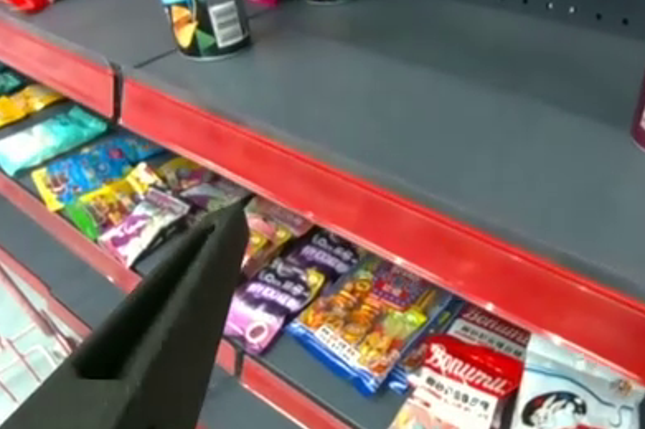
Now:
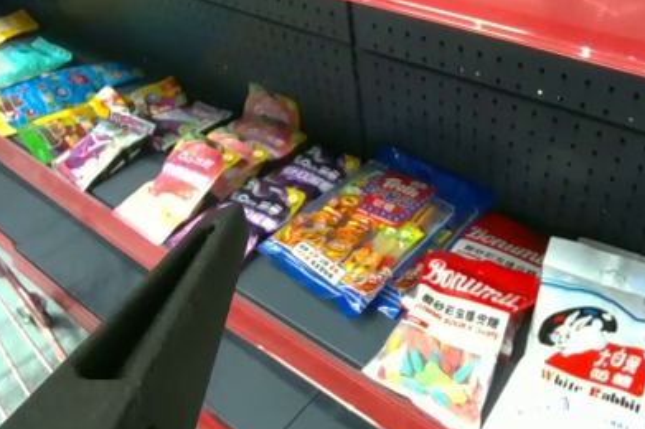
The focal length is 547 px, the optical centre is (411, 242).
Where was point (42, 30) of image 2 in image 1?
hidden
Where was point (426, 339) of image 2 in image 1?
[429, 416]
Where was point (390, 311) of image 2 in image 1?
[398, 386]
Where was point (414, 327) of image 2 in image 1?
[419, 406]
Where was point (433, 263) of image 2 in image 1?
[434, 347]
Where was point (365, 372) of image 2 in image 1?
out of view
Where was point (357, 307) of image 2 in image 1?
[371, 387]
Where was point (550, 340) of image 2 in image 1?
[530, 421]
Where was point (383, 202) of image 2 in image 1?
[391, 286]
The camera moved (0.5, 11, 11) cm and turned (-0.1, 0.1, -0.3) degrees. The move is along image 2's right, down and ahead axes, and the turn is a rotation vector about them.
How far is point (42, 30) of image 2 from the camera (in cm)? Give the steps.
Same point in image 1: hidden, so can't triangulate
Depth ~ 119.5 cm
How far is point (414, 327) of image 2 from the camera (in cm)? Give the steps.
Same point in image 1: (419, 406)
Lens distortion: small
Corrected for the turn = (419, 406) rotated by (0.1, -0.1, 0.3) degrees = (417, 405)
Parallax in y = 405 - 327 = 78 px
Pixels from centre = 405 - 242 = 163 px
Depth = (focal length * move down - pixels from centre * move ahead) / parallax = (547 * 11 - 163 * 11) / 78 = (6017 - 1793) / 78 = 4224 / 78 = 54.2 cm
